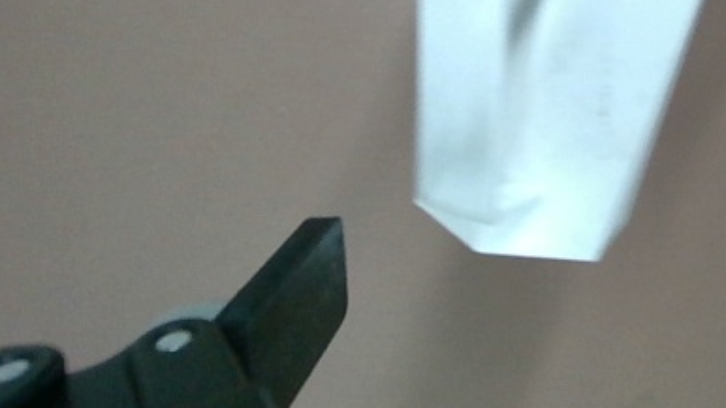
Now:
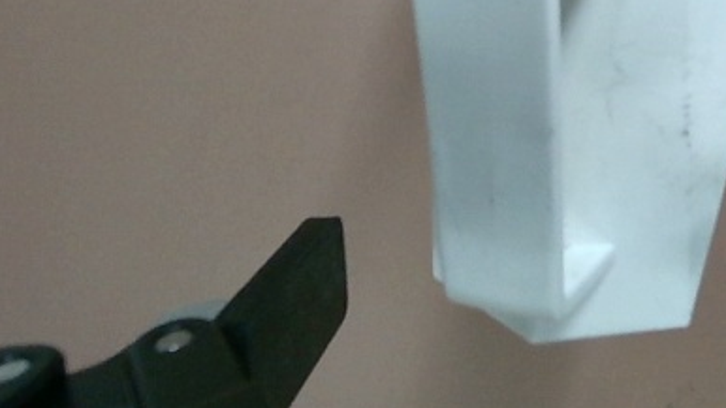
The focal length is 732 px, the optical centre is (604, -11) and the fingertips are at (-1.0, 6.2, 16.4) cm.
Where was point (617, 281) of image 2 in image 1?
[544, 216]
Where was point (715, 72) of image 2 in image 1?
[632, 73]
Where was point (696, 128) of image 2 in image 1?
[615, 112]
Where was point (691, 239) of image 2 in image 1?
[604, 194]
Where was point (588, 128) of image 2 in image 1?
[530, 102]
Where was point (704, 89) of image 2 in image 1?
[622, 84]
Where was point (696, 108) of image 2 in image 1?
[615, 97]
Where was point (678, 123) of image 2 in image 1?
[600, 105]
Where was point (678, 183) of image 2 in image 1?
[598, 150]
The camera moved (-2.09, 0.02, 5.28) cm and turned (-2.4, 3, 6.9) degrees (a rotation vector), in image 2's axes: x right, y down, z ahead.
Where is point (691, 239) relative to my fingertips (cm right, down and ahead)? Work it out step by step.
Same point in image 1: (604, 194)
Lens distortion: small
With the camera's turn undone = (604, 194) rotated by (2.4, -3, -6.9) degrees = (588, 162)
Shift in x = 588 - 691 = -103 px
Pixels from centre = 588 - 604 = -16 px
Depth = (focal length * move right - pixels from centre * move ahead) / shift = (732 * (-2.09) - (-16) * 5.28) / (-103) = (-1529.88 - (-84.48)) / (-103) = -1445.4 / (-103) = 14.0 cm
Right of the camera = (x - centre x) * depth / focal length = (691 - 604) * 14.0 / 732 = 1.7 cm
Down from the camera = (y - centre y) * depth / focal length = (239 - (-11)) * 14.0 / 732 = 4.8 cm
From the fingertips = (right, down, depth) - fingertips = (1.7, 4.8, 14.0) - (-1.0, 6.2, 16.4) = (2.7, -1.4, -2.4) cm
Between the fingers? maybe
